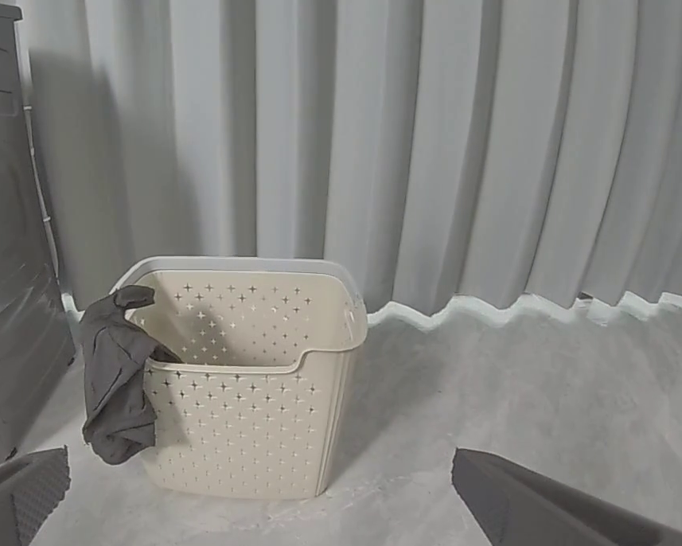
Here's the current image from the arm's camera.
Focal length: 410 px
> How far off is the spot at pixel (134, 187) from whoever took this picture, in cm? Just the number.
91.1
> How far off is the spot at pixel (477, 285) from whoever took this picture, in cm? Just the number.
125.6
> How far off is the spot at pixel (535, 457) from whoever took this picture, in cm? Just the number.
81.6
